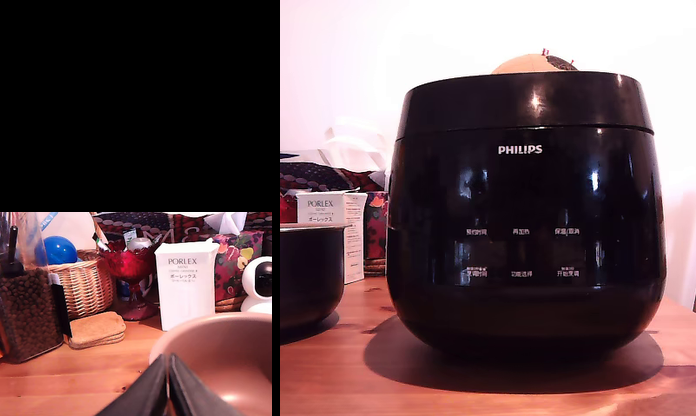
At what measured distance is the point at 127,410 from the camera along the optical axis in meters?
0.087

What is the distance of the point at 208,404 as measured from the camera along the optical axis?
8.8cm

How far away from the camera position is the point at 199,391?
0.314ft

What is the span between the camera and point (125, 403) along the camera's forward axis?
9.1 centimetres

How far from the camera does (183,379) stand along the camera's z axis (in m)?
0.105
